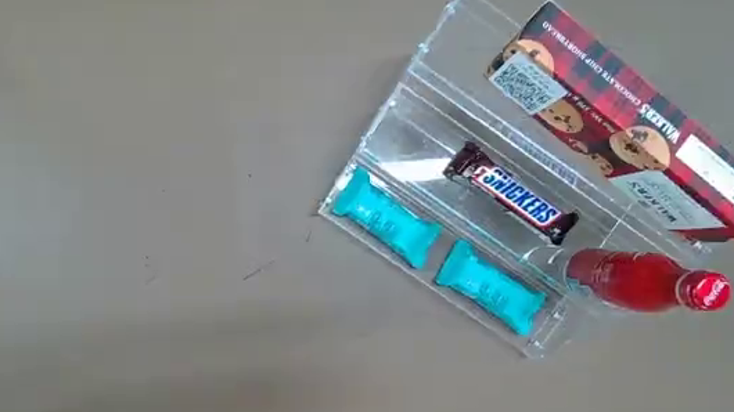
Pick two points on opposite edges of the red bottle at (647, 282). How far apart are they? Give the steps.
True size ≈ 4.9 cm
Opposite edges: (645, 311), (650, 253)
Size in pixels = √((650 - 645)² + (311 - 253)²) = 58 px
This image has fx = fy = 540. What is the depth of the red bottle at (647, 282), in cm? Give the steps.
Depth = focal length × true size / size in pixels = 540 × 4.9 / 58 = 45.6 cm
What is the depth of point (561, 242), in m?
0.539
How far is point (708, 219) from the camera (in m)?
0.417
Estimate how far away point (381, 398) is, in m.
0.655
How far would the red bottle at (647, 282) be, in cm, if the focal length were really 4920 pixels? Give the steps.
Depth = focal length × true size / size in pixels = 4920 × 4.9 / 58 = 415.7 cm
